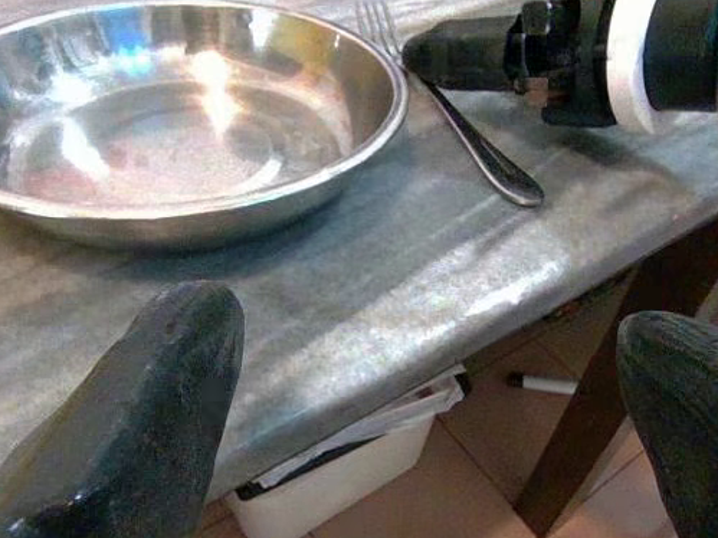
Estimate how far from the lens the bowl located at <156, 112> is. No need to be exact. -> 10 in.
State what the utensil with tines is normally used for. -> Picking up and eating food
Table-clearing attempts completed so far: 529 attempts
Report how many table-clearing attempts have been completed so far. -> 529 attempts have been completed so far.
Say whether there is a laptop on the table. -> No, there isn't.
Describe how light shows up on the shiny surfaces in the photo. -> As bright glare and reflections
